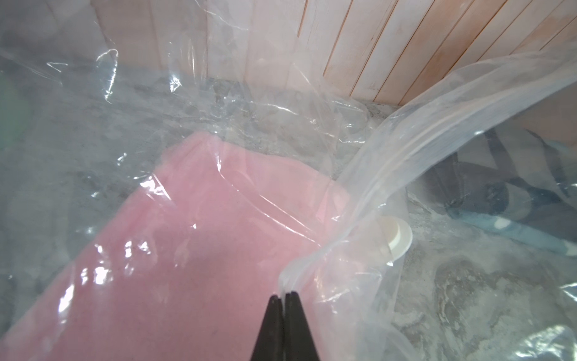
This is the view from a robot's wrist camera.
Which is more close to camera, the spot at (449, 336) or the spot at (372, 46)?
the spot at (449, 336)
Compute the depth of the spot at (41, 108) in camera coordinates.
about 230 mm
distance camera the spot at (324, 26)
about 333 mm
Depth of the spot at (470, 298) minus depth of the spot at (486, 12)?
about -115 mm
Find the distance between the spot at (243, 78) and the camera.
about 352 mm
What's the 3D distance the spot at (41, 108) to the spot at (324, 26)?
about 379 mm
